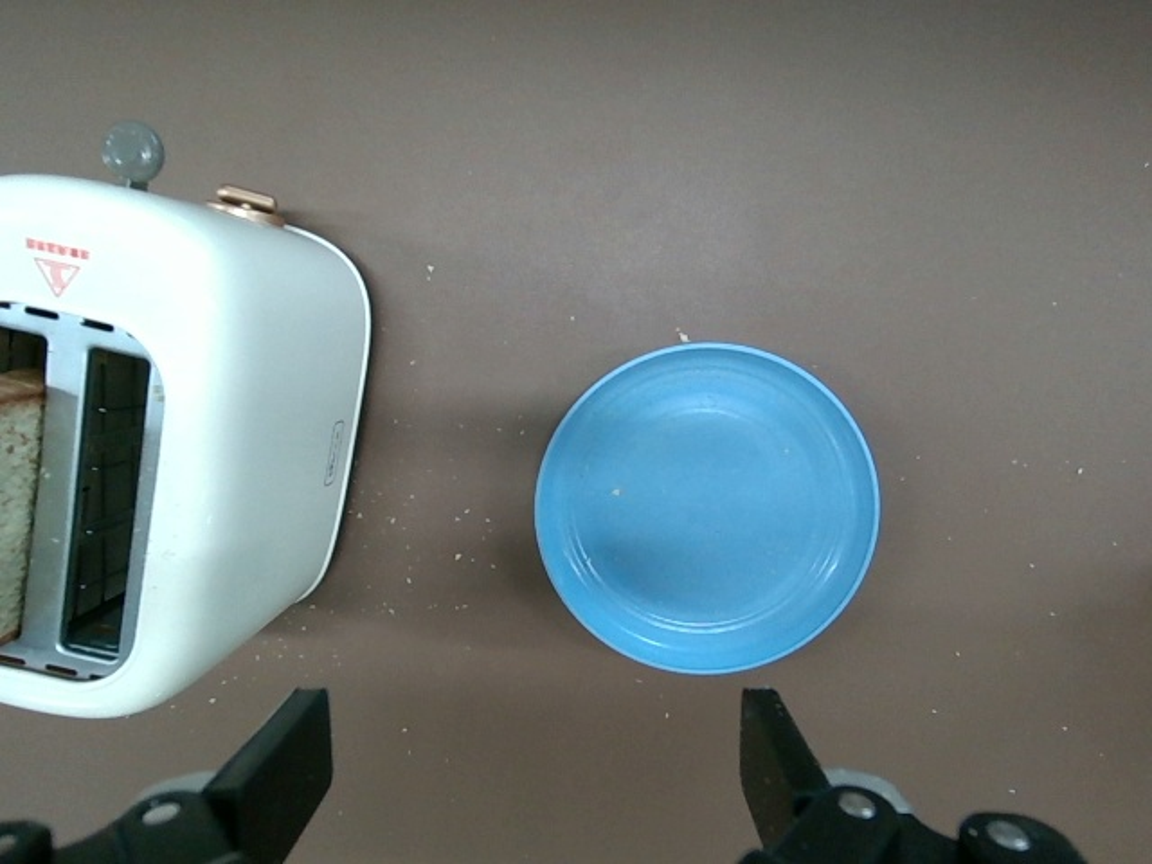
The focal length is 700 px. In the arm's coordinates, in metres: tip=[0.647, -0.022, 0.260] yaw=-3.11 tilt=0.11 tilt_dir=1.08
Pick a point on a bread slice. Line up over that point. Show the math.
Bread slice: at (22, 387)
Going straight down, the gripper lands at: (589, 464)
Gap right in the picture ≈ -0.210 m
Gap up in the picture ≈ 0.066 m
Picture right, in the arm's axes = (cos(yaw), sin(yaw)) = (cos(-3.11), sin(-3.11)) = (-1.000, -0.032)
Picture up, in the arm's axes = (-sin(yaw), cos(yaw)) = (0.032, -1.000)
Move = gap right · picture right + gap up · picture up = -0.210 · (-1.000, -0.032) + 0.066 · (0.032, -1.000) = (0.212, -0.059) m
New position = tip + move = (0.647, -0.022) + (0.212, -0.059) = (0.859, -0.081) m
Length of the move = √(0.212² + (-0.059)²) = 0.220 m
Lined up before moving (within 0.02 m)? 0.220 ≥ 0.02, so no
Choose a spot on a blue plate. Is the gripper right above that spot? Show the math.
Blue plate: at (710, 490)
Going straight down, the gripper lands at: (589, 464)
Gap right in the picture ≈ 0.072 m
Gap up in the picture ≈ -0.018 m
Picture right, in the arm's axes = (cos(yaw), sin(yaw)) = (cos(-3.11), sin(-3.11)) = (-1.000, -0.032)
Picture up, in the arm's axes = (-sin(yaw), cos(yaw)) = (0.032, -1.000)
Move = gap right · picture right + gap up · picture up = 0.072 · (-1.000, -0.032) + (-0.018) · (0.032, -1.000) = (-0.073, 0.016) m
New position = tip + move = (0.647, -0.022) + (-0.073, 0.016) = (0.574, -0.006) m
Length of the move = √((-0.073)² + 0.016²) = 0.075 m
Lined up (within 0.02 m)? 0.075 ≥ 0.02, so no
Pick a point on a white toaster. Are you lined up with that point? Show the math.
White toaster: at (193, 333)
Going straight down, the gripper lands at: (589, 464)
Gap right in the picture ≈ -0.143 m
Gap up in the picture ≈ 0.086 m
Picture right, in the arm's axes = (cos(yaw), sin(yaw)) = (cos(-3.11), sin(-3.11)) = (-1.000, -0.032)
Picture up, in the arm's axes = (-sin(yaw), cos(yaw)) = (0.032, -1.000)
Move = gap right · picture right + gap up · picture up = -0.143 · (-1.000, -0.032) + 0.086 · (0.032, -1.000) = (0.146, -0.081) m
New position = tip + move = (0.647, -0.022) + (0.146, -0.081) = (0.793, -0.103) m
Length of the move = √(0.146² + (-0.081)²) = 0.167 m
Lined up (within 0.02 m)? 0.167 ≥ 0.02, so no
